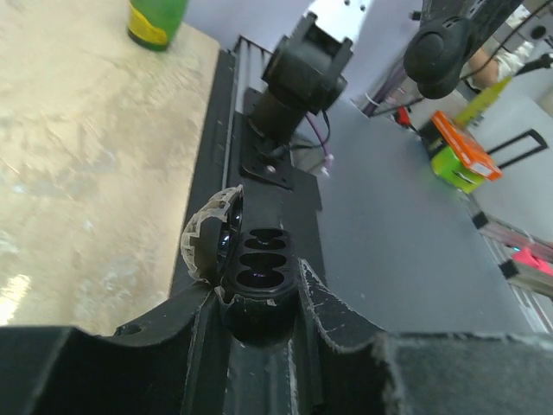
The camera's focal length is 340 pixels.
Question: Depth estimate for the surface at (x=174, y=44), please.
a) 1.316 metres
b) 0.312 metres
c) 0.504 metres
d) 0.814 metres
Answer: c)

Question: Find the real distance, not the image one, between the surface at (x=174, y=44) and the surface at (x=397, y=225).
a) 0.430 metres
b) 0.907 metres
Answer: a)

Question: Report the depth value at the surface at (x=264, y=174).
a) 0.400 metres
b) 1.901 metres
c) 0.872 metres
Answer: a)

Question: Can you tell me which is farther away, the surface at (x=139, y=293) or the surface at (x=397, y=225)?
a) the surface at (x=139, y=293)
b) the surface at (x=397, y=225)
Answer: b)

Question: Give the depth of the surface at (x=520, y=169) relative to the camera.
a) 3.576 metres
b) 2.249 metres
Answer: b)

